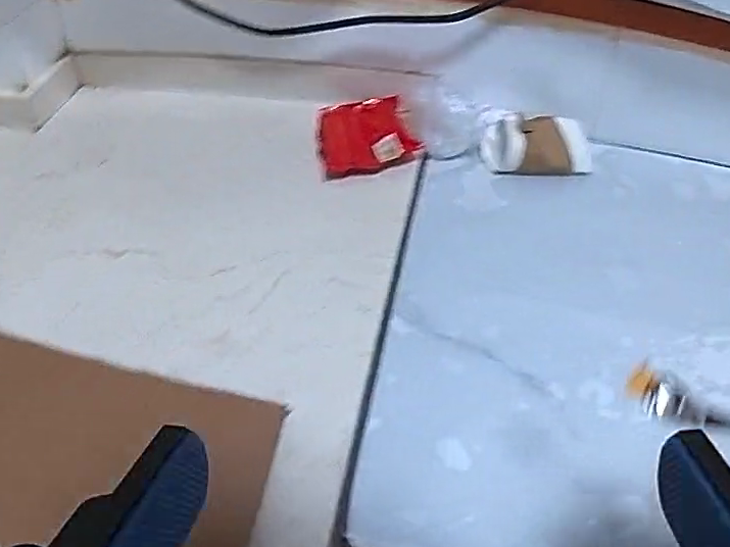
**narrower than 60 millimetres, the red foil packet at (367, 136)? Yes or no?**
No.

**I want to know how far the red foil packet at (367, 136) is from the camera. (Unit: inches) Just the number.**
21.1

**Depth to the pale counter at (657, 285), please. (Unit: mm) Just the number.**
466

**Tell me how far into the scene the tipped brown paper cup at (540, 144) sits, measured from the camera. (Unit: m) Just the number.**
0.534

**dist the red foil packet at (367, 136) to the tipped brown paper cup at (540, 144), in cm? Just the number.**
15.1

